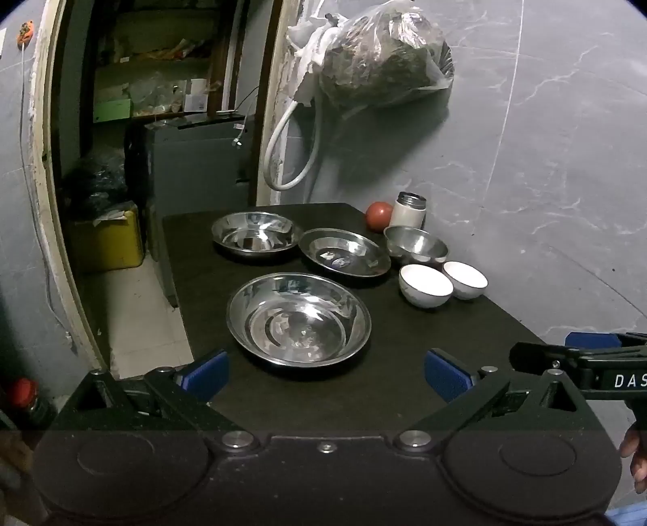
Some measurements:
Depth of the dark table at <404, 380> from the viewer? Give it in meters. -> 0.310
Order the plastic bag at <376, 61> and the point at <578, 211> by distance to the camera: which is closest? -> point at <578, 211>
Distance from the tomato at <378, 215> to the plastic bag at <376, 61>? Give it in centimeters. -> 32.2
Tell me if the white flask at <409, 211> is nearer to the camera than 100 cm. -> Yes.
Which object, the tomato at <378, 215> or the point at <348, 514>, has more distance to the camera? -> tomato at <378, 215>
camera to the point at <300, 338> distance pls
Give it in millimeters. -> 332
